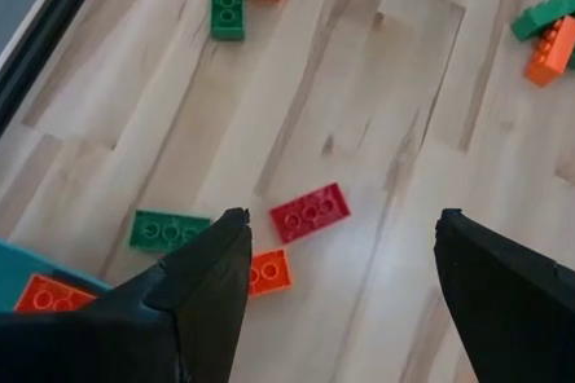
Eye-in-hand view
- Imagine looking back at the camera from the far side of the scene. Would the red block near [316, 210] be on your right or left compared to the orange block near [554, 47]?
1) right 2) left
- 1
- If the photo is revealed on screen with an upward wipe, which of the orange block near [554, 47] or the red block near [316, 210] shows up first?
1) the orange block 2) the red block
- 2
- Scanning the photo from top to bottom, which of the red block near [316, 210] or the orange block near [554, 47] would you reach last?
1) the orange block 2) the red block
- 2
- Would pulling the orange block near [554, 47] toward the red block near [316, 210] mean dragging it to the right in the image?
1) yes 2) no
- 2
